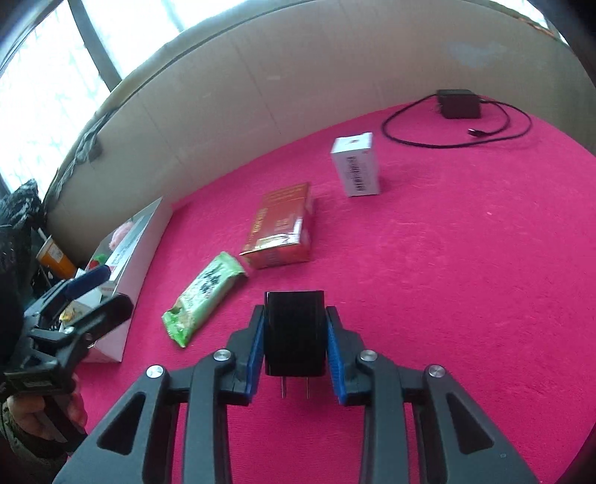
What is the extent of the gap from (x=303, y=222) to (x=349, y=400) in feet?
0.478

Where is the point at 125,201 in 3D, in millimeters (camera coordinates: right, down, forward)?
(-396, -121, 421)

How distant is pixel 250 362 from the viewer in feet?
0.248

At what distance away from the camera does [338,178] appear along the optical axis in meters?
0.247

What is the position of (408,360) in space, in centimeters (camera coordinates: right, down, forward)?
(6.3, 5.9, 10.5)

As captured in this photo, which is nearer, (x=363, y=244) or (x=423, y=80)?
(x=363, y=244)

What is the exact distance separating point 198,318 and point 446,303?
18.7cm

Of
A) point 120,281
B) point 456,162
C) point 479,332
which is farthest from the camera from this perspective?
point 120,281

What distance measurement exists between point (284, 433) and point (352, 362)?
76 mm

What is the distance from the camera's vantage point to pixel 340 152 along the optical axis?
18.1cm

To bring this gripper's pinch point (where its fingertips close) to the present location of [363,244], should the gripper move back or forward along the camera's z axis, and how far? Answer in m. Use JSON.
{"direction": "forward", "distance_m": 0.044}

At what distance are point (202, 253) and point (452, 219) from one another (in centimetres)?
26.1

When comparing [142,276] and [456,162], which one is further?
[142,276]

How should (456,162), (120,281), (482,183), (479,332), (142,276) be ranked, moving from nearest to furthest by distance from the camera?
(479,332) → (482,183) → (456,162) → (120,281) → (142,276)

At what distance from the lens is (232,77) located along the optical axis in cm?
29.4

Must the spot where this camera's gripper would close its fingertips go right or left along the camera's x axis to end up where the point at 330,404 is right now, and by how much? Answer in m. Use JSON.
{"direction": "right", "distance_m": 0.019}

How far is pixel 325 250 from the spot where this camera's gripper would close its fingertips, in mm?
72

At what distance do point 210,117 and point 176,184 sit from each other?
0.159m

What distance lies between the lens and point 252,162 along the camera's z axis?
0.394 metres

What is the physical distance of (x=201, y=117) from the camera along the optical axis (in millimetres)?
335

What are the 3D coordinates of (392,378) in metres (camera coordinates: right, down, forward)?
(0.032, 0.041, 0.062)

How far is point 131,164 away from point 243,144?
24.9 centimetres

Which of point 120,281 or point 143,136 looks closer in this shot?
point 120,281

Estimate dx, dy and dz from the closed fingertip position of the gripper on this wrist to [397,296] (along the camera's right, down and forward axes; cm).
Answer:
(6.4, -0.9, 0.4)

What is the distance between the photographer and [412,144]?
0.234m

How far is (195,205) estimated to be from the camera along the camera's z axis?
0.374 m

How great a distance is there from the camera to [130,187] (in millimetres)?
402
